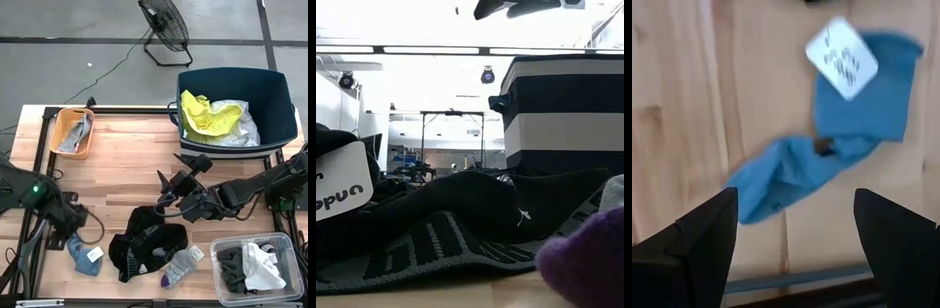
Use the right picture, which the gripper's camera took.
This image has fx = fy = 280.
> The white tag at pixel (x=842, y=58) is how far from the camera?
8.3 inches
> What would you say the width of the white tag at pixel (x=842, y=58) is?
2.1 inches
